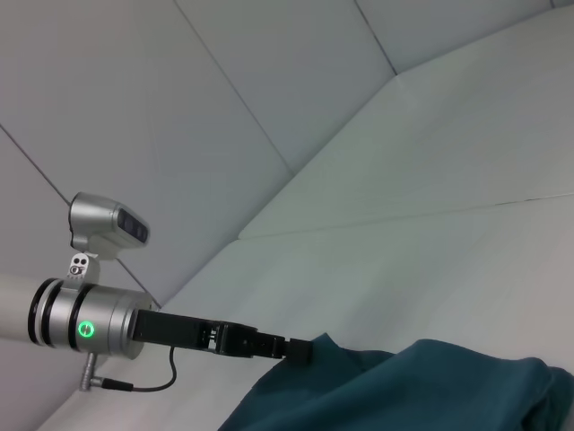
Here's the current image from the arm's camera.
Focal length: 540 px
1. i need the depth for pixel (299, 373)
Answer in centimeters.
46.9 centimeters
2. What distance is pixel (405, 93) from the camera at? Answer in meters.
1.117 meters
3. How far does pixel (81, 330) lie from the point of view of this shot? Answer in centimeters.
43.8 centimeters
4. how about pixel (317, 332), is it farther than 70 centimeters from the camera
no
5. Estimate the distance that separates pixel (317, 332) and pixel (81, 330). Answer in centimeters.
23.2 centimeters
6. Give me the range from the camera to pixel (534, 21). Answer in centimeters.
99.1 centimeters
